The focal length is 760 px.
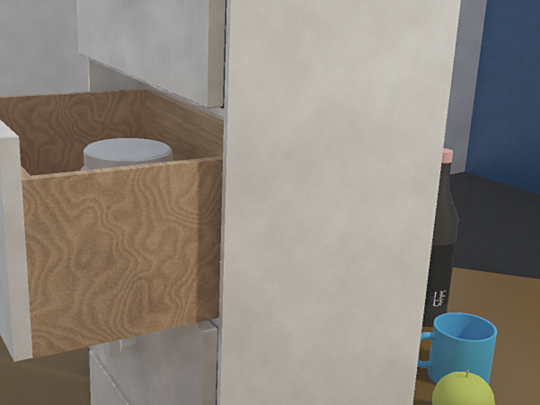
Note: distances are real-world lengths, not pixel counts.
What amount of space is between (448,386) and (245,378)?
0.482 metres

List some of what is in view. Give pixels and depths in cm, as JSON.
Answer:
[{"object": "mug", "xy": [460, 350], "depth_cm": 108.5}]

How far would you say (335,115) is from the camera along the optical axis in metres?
0.564

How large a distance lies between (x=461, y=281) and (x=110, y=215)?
43.41 inches

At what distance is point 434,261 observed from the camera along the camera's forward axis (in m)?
1.257

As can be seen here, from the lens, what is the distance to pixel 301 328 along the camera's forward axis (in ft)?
1.995

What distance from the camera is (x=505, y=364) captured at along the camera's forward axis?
118.6cm

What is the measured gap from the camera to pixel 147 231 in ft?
1.718

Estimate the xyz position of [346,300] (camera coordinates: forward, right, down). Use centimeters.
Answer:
(62.5, 6.3, 8.1)

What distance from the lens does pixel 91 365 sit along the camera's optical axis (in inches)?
33.68

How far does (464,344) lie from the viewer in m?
1.080

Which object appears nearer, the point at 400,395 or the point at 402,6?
the point at 402,6

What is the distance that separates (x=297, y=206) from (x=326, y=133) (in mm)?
59

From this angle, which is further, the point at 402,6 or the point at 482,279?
the point at 482,279

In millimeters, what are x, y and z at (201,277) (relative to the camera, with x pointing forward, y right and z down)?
(558, -50, 56)

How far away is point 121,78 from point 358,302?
34.6cm

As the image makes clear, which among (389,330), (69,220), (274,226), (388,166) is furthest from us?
(389,330)

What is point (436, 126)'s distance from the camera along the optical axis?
619mm
